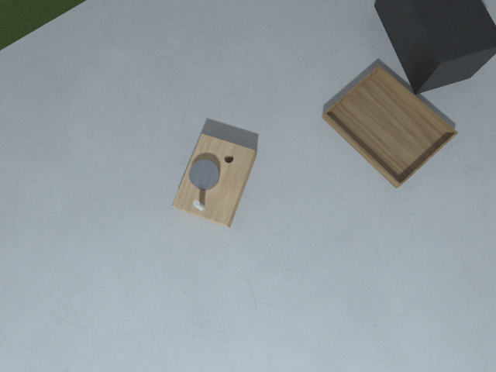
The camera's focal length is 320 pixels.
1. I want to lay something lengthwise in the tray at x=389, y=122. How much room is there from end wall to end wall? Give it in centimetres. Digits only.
9
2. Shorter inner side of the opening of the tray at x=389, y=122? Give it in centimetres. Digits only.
7
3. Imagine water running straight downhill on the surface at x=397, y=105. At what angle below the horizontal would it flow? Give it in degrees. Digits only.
0
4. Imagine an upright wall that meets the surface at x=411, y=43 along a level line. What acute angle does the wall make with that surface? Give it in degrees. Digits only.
0
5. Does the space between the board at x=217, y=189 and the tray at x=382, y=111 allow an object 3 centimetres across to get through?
yep
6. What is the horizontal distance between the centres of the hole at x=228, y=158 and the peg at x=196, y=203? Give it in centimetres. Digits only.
5
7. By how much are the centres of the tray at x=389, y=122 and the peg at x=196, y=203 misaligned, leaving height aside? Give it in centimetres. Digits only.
18
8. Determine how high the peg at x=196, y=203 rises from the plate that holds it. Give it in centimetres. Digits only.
2
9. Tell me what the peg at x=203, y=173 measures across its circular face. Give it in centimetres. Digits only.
3
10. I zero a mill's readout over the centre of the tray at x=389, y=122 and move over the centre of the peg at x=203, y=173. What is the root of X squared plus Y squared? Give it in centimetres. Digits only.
17
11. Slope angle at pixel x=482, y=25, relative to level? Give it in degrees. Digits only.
0
